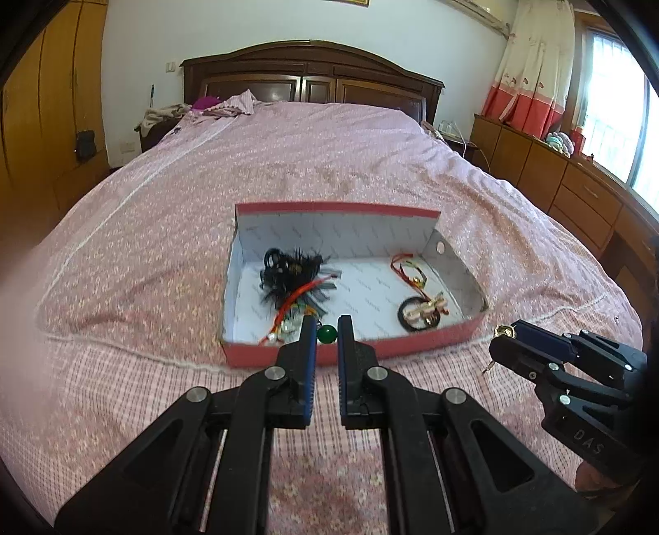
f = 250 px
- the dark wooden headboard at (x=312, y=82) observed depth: 1.493 m
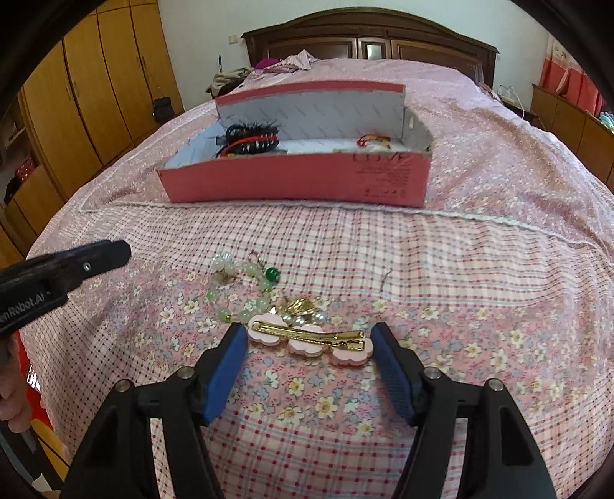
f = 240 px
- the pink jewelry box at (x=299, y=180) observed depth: 0.185 m
